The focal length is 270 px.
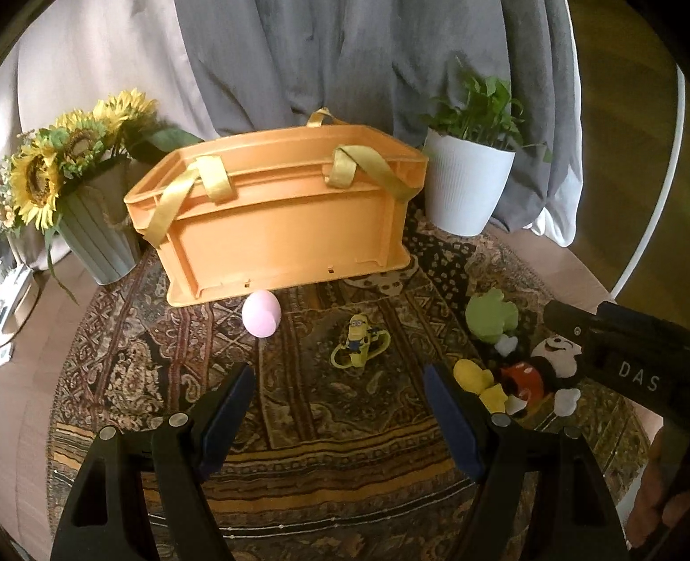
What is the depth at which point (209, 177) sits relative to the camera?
186 millimetres

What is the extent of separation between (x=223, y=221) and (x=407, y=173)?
0.577 ft

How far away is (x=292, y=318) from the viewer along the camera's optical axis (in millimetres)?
269

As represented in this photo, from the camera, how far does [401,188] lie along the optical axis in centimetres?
24.1

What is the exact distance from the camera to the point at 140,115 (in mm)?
239

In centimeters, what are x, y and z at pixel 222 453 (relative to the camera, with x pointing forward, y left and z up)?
(6.9, 4.0, -5.6)

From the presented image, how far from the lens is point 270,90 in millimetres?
333

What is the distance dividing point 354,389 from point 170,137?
41.3 centimetres

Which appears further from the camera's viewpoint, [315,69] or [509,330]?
[315,69]

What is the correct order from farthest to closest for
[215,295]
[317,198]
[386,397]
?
[215,295], [317,198], [386,397]

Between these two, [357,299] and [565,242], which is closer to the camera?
[357,299]

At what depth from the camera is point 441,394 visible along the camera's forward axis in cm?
8.9

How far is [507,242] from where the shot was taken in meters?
0.41

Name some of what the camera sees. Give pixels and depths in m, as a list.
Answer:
- green plant (481,119): 0.299 m
- small yellow minion toy (359,343): 0.216 m
- green plush (492,316): 0.241 m
- patterned round rug (343,436): 0.183 m
- orange crate (280,223): 0.252 m
- pink egg-shaped toy (261,319): 0.237 m

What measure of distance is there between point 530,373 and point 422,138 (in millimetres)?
482

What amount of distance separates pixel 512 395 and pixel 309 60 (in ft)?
1.63

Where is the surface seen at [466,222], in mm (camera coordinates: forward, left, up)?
(390, -190, 92)

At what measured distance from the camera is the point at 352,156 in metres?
0.21
